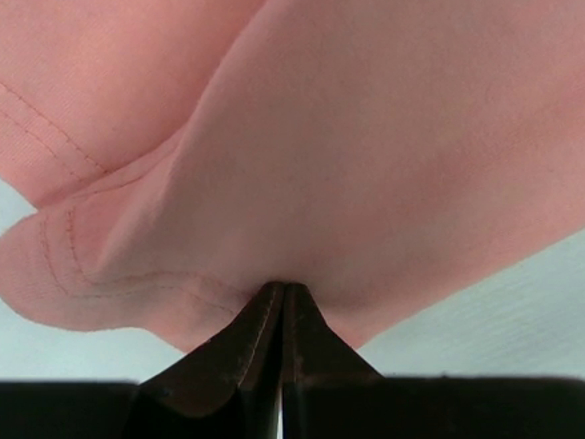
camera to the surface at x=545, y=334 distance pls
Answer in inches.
6.0
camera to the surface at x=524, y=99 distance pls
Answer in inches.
4.3
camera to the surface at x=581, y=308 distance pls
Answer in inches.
5.7
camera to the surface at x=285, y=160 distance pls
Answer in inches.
4.7
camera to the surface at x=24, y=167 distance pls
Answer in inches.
5.0
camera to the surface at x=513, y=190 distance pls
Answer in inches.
4.8
